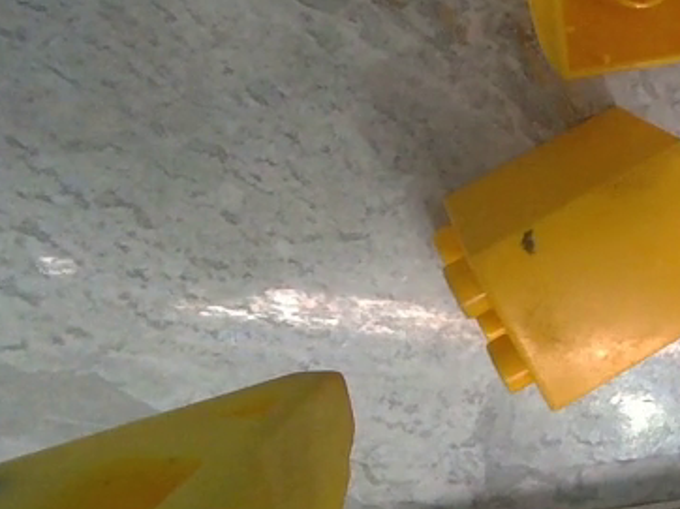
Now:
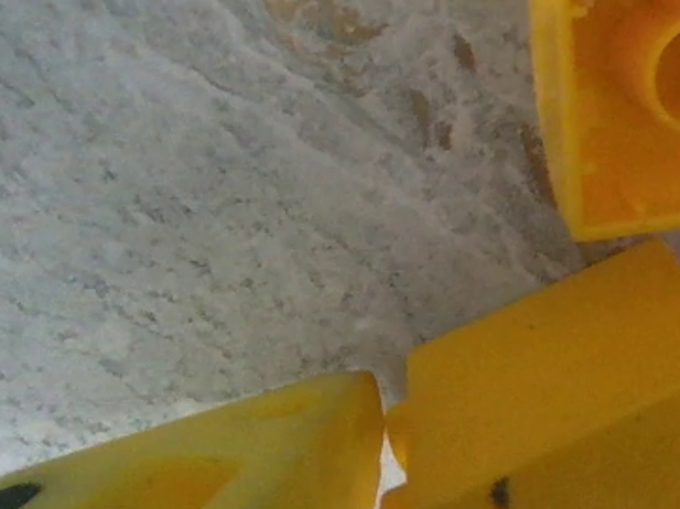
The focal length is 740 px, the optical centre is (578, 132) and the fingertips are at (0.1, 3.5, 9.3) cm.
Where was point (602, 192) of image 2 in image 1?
[579, 48]
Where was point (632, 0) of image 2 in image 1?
out of view
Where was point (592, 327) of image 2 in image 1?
[577, 156]
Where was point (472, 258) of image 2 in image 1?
[486, 126]
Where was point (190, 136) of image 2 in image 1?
[284, 40]
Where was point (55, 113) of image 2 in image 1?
[191, 26]
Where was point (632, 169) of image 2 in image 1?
[598, 34]
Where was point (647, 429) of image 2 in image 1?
[622, 195]
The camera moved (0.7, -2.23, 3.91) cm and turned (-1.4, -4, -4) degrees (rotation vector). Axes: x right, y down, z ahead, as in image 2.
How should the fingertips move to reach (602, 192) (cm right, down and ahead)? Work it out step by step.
In image 1: (579, 48)
Lens distortion: small
Corrected for the turn = (579, 48) rotated by (1.4, 4, 4) degrees = (637, 31)
Shift in y = 31 - 192 = -161 px
Pixels from centre = 31 - 132 = -101 px
Depth = (focal length * move down - pixels from centre * move ahead) / shift = (740 * (-2.23) - (-101) * 3.91) / (-161) = (-1650.2 - (-394.91)) / (-161) = -1255.29 / (-161) = 7.8 cm
Right of the camera = (x - centre x) * depth / focal length = (602 - 578) * 7.8 / 740 = 0.3 cm
Down from the camera = (y - centre y) * depth / focal length = (192 - 132) * 7.8 / 740 = 0.6 cm
From the fingertips = (right, down, depth) - fingertips = (0.3, 0.6, 7.8) - (0.1, 3.5, 9.3) = (0.2, -2.9, -1.5) cm
Between the fingers? no
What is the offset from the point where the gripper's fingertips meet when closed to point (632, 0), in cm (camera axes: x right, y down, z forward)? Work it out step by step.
In image 1: out of view, so can't triangulate
Depth ~ 8.2 cm
Right of the camera = (x - centre x) * depth / focal length = (632 - 578) * 8.2 / 740 = 0.6 cm
Down from the camera = (y - centre y) * depth / focal length = (0 - 132) * 8.2 / 740 = -1.5 cm
From the fingertips = (right, down, depth) - fingertips = (0.6, -1.5, 8.2) - (0.1, 3.5, 9.3) = (0.5, -5.0, -1.1) cm
Between the fingers? no
